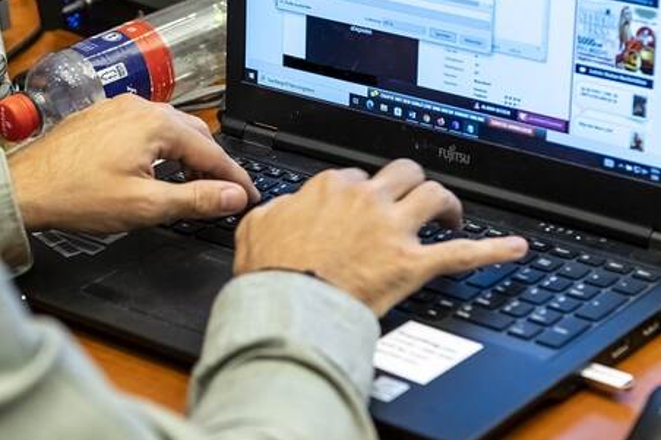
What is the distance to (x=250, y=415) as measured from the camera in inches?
33.9

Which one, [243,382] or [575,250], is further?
[575,250]

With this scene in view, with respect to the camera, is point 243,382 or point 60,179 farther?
point 60,179

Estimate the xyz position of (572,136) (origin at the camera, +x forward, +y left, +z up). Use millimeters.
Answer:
(1183, -179, 62)

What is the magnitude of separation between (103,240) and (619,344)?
0.41 m

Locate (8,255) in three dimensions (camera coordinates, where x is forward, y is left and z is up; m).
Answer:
(1.18, 0.24, -0.03)

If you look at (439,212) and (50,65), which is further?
(50,65)

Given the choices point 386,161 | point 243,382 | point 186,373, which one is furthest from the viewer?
point 386,161

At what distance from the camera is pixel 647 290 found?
3.66 ft

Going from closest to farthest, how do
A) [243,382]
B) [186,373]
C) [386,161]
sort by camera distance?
[243,382] < [186,373] < [386,161]

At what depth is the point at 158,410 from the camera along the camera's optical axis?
0.80 metres

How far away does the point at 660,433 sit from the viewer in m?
0.95

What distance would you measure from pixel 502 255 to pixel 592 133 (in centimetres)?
14

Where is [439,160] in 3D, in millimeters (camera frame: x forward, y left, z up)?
(1258, -86, 48)

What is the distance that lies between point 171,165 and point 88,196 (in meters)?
0.11

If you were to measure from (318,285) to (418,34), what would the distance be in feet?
1.04

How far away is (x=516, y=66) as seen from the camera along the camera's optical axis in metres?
1.18

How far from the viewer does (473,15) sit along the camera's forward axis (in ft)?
3.89

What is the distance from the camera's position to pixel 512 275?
3.72 ft

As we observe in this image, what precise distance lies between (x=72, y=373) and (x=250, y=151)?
0.64 meters

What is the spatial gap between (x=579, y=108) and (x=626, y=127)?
1.5 inches

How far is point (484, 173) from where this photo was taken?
4.06ft

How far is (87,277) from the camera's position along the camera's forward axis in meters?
1.18
